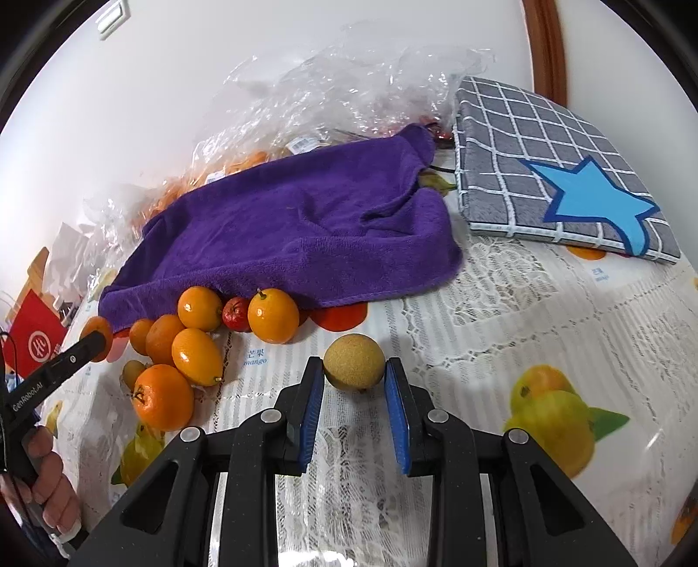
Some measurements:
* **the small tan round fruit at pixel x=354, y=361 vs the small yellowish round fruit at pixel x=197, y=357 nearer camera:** The small tan round fruit
